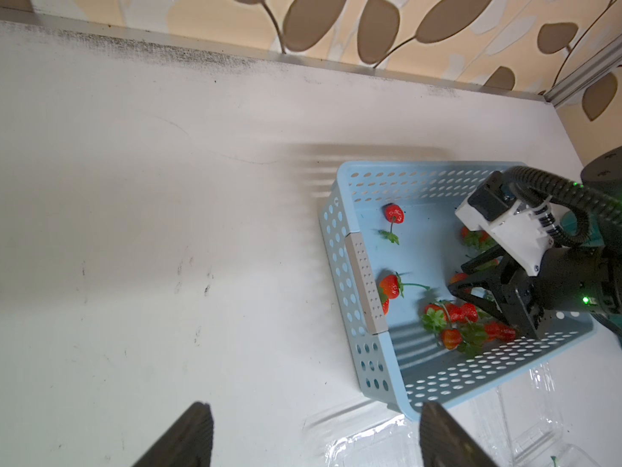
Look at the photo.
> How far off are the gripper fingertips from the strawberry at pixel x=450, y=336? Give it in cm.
about 28.4 cm
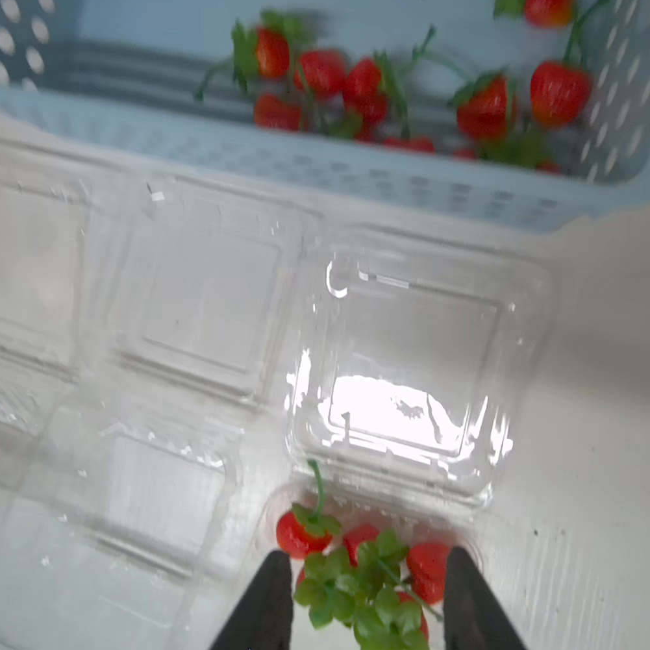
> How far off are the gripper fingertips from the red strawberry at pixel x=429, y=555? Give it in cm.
about 12.5 cm
